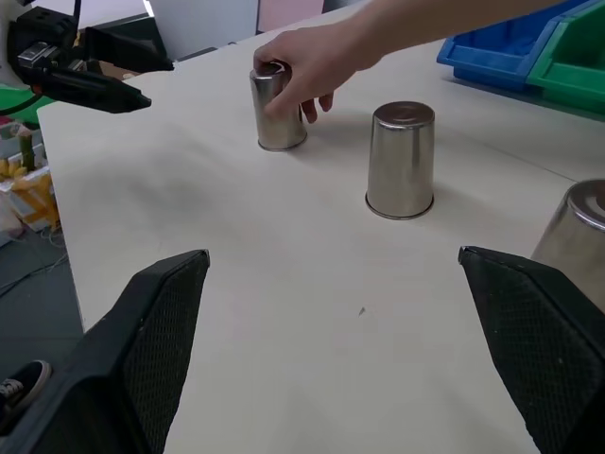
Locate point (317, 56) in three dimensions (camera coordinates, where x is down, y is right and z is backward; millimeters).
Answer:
(-154, 17, -336)

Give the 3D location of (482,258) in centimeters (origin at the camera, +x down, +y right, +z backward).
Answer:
(0.8, 4.5, -9.1)

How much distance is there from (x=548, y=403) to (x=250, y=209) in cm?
30.0

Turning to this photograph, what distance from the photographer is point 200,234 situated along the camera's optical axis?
330 mm

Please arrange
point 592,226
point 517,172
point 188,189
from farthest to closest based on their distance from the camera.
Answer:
1. point 188,189
2. point 517,172
3. point 592,226

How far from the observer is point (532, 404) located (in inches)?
2.81

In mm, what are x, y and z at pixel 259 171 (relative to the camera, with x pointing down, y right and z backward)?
(-58, -41, -397)

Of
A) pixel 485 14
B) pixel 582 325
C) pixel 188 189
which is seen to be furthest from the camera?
pixel 188 189

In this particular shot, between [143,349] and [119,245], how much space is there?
301 millimetres

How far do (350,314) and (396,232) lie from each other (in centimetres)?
8.9

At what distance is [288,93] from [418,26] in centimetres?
13.0

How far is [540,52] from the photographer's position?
15.65 inches

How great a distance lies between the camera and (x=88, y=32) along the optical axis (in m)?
0.321

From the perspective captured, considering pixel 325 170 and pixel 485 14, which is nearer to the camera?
pixel 485 14

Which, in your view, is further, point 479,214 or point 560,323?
point 479,214

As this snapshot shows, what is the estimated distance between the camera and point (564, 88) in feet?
1.254

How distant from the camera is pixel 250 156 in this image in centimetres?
42.2

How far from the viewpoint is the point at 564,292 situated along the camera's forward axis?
7.0 centimetres

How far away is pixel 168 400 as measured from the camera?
7.1 cm

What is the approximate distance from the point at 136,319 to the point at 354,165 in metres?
0.341

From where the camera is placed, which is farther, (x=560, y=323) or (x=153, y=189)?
(x=153, y=189)

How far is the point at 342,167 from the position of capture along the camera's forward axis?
38.3cm

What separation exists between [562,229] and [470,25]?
0.186 m
